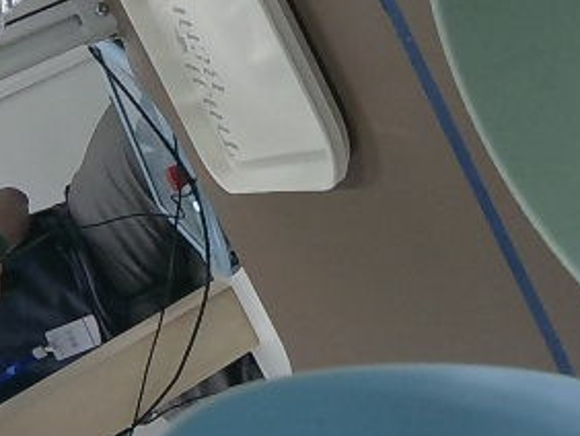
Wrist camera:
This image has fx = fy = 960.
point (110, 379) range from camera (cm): 129.6
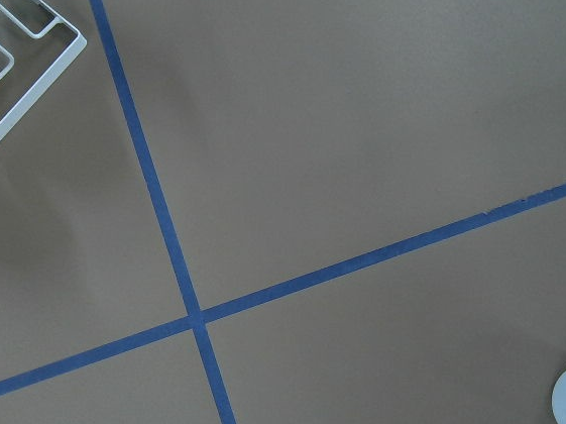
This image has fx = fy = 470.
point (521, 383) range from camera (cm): 34.2
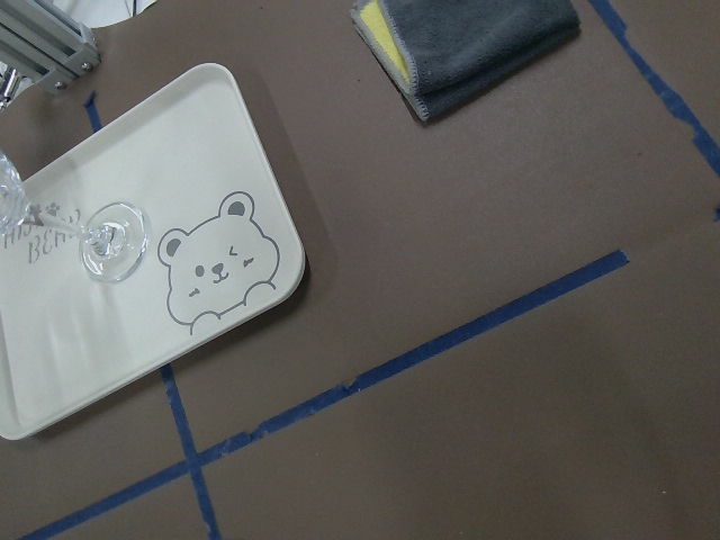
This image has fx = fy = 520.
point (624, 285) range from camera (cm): 30.9
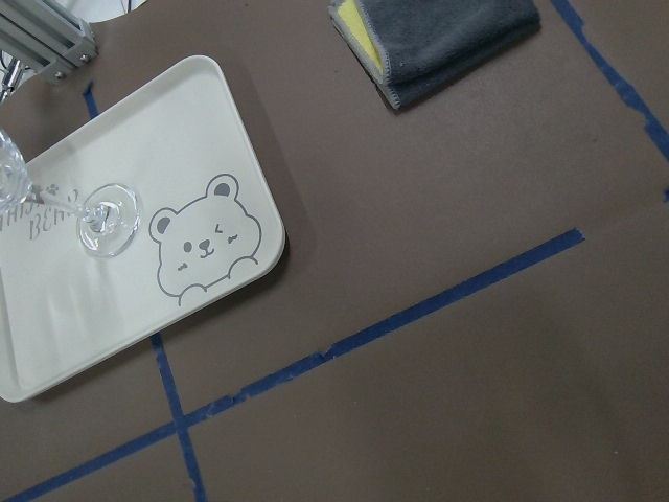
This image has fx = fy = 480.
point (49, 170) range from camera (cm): 48.5
